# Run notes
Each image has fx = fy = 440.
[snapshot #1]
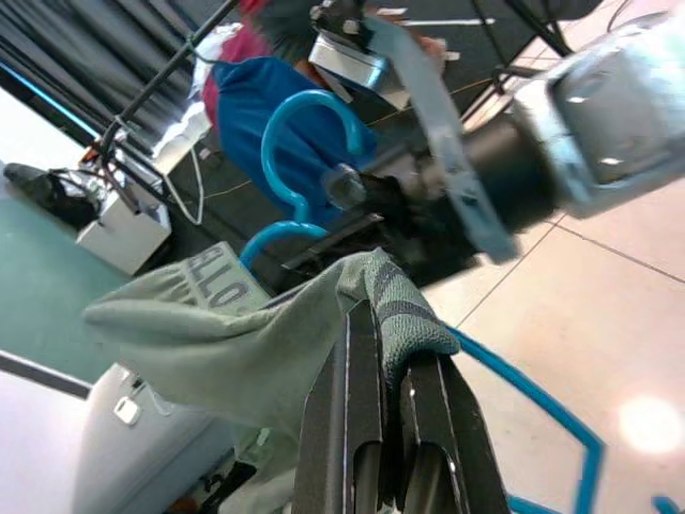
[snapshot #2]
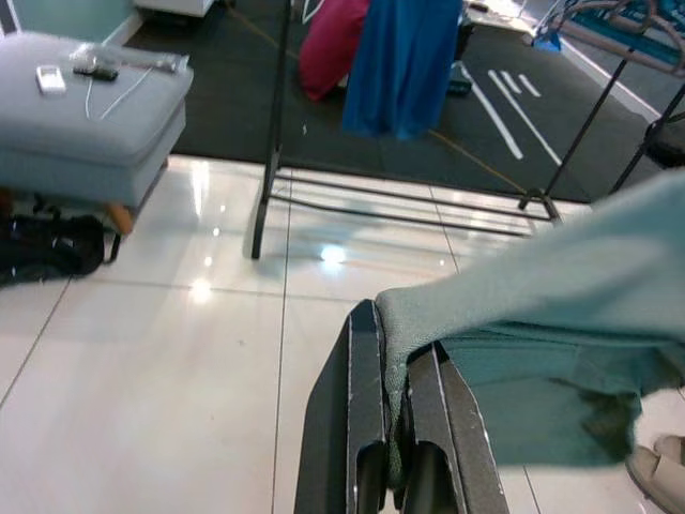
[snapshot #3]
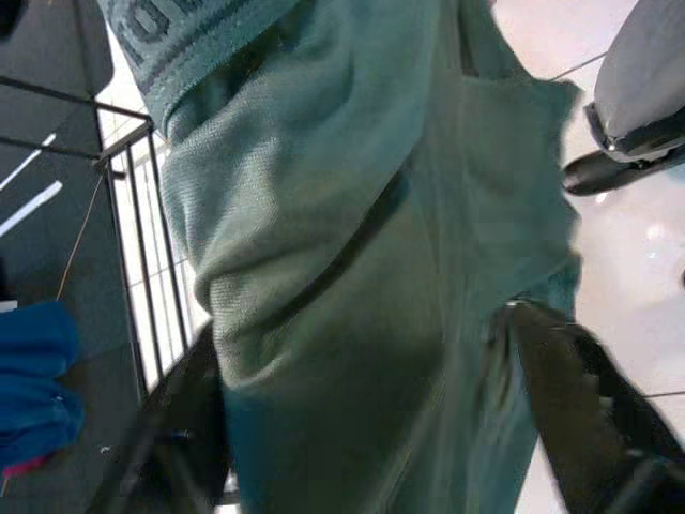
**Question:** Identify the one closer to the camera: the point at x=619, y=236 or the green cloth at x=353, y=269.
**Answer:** the green cloth at x=353, y=269

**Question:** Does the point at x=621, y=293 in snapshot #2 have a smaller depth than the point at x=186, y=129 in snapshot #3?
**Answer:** no

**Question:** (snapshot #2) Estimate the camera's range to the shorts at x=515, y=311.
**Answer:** about 99 mm

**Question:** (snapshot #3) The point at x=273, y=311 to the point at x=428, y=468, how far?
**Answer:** about 54 mm

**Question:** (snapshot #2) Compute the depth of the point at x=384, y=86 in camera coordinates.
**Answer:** about 1022 mm

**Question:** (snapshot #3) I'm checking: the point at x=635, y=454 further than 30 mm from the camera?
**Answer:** yes

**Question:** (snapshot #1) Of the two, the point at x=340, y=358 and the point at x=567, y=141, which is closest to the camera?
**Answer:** the point at x=340, y=358

